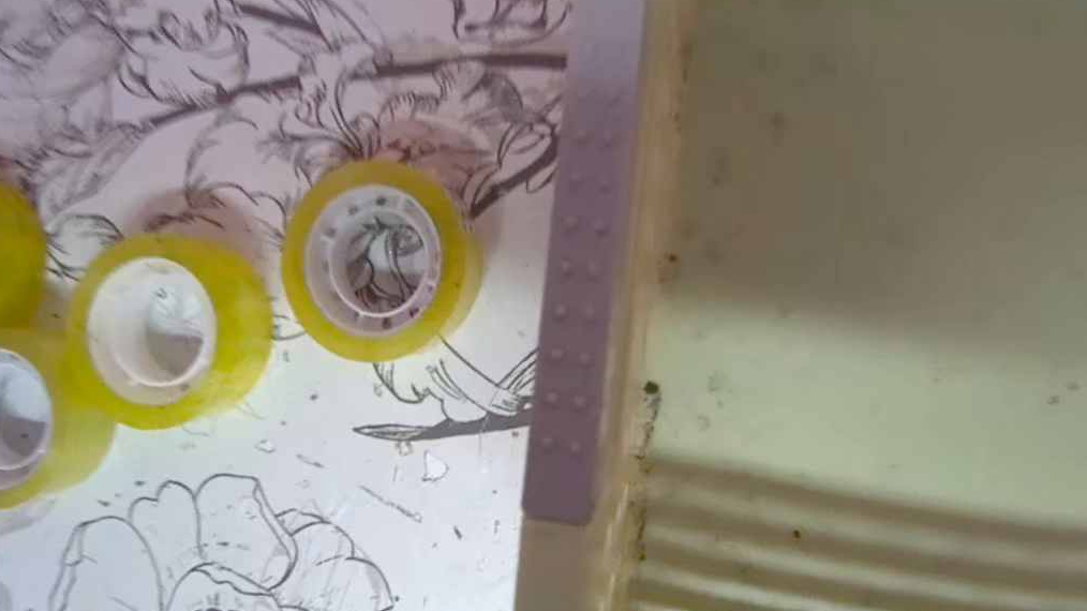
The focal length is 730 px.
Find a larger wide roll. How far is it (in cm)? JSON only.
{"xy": [384, 253], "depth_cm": 20.4}
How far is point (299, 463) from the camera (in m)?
0.205
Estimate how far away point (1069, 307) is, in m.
0.180
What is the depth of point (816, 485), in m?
0.186
